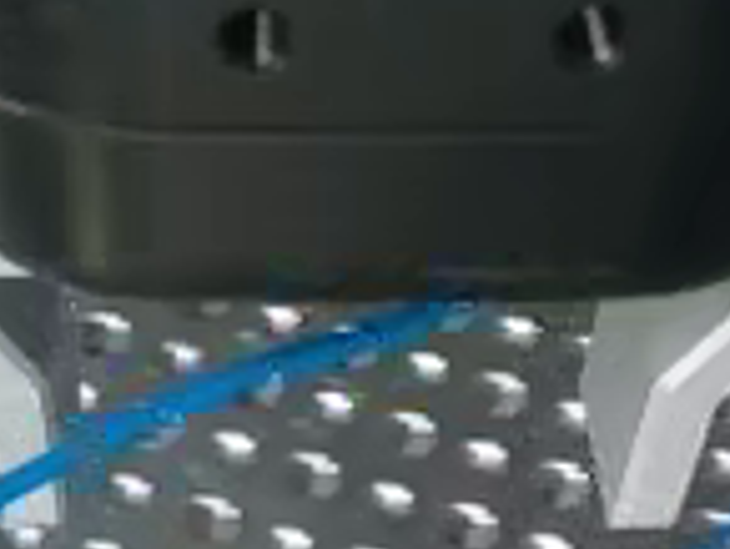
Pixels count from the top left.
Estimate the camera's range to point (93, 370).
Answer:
0.260 metres.
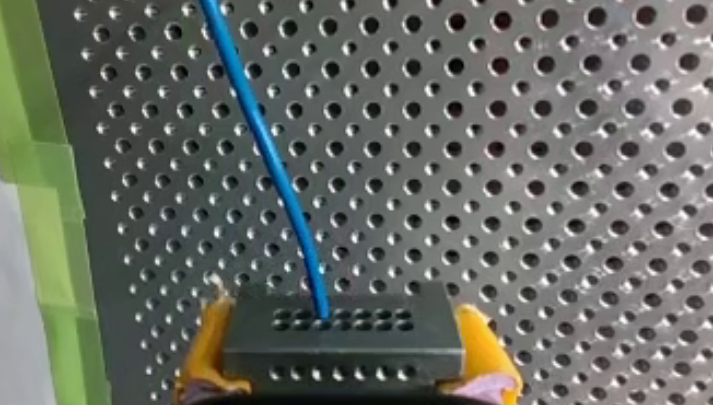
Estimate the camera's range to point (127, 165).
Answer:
0.366 metres.
